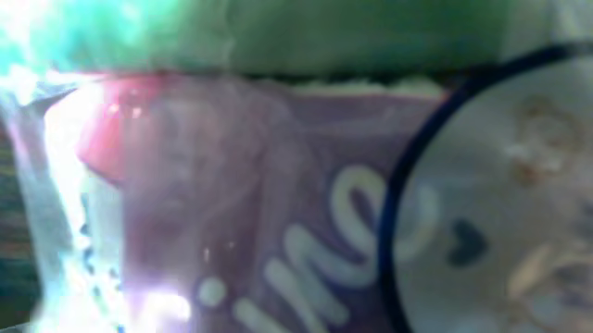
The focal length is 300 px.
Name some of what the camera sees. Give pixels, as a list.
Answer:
- blurred purple packet (278, 230)
- green packet (324, 33)

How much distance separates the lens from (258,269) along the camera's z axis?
0.086m
